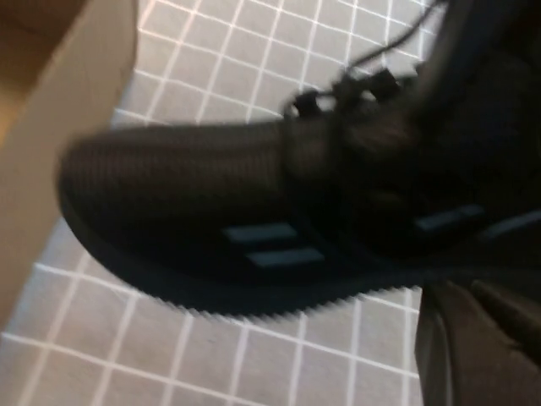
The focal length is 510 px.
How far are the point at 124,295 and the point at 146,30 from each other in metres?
0.254

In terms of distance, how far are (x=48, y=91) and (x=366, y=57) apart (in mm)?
330

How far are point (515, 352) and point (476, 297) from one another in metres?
0.019

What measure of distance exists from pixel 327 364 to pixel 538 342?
0.282 meters

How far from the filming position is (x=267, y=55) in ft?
1.609

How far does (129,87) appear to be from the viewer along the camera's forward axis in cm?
43.1

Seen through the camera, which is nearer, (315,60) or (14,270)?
(14,270)

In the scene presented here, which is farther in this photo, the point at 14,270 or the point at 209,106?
the point at 209,106

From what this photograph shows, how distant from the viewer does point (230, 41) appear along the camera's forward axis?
1.600 feet

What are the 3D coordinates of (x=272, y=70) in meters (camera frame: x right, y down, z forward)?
(0.005, -0.135, 0.481)

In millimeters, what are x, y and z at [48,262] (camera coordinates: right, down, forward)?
(-145, 32, 343)

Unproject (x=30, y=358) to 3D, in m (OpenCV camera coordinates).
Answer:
(-0.142, 0.087, 0.312)

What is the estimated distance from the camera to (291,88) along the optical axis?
475 millimetres

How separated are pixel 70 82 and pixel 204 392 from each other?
0.672 feet

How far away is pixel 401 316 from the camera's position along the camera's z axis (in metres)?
0.384

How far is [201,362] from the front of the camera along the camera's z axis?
0.334 m

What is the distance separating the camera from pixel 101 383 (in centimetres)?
31.4

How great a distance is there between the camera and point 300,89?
0.478m

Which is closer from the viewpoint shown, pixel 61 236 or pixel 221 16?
pixel 61 236

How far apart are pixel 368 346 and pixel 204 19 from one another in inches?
13.25

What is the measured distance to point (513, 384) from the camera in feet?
0.235
